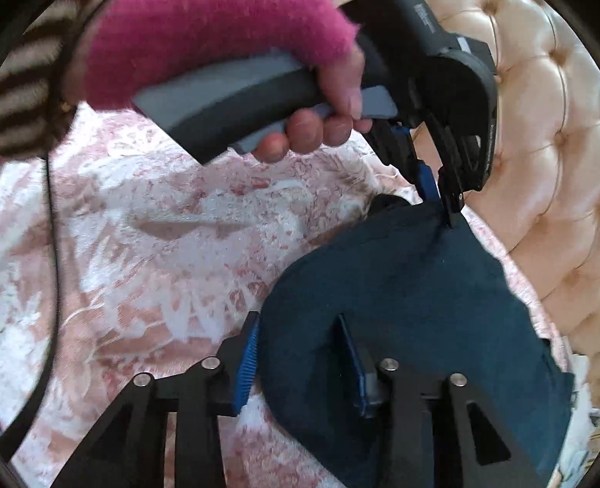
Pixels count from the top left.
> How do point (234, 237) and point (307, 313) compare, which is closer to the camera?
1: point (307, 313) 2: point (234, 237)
1
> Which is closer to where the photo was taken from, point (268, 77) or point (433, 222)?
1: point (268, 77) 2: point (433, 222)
1
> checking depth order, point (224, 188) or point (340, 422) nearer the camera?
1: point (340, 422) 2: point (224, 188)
1
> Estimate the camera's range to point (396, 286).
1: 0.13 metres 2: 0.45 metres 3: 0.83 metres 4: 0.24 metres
1
